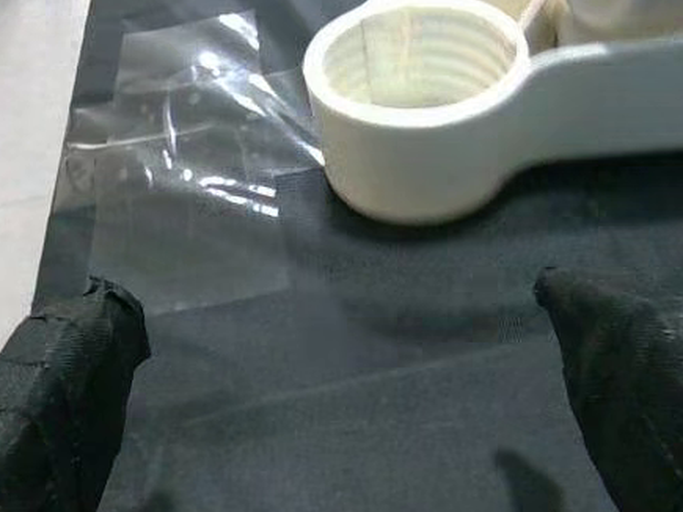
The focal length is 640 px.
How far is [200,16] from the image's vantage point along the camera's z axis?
9.52 inches

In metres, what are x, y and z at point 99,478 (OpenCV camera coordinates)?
(-0.031, 0.029, 0.083)

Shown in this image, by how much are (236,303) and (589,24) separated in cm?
11.7

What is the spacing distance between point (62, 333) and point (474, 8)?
0.493ft

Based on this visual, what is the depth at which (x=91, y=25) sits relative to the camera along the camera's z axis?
0.826 feet

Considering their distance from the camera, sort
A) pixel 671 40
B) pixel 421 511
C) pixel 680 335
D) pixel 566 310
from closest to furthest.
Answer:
pixel 680 335, pixel 566 310, pixel 421 511, pixel 671 40

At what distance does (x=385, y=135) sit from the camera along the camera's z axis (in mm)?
163

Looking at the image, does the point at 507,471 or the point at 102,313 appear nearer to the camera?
the point at 102,313

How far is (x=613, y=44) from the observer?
6.48 inches

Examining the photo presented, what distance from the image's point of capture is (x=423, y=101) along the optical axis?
19.7 cm

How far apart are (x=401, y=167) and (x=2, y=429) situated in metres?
0.122

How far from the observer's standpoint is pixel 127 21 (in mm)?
249

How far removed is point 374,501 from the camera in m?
0.131

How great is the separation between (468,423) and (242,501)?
49 millimetres

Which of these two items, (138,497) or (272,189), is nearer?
(138,497)

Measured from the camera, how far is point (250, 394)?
0.146 m

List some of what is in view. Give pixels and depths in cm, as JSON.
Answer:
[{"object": "socket", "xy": [423, 62], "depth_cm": 19.7}]

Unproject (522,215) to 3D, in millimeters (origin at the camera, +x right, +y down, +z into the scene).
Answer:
(46, -10, 168)
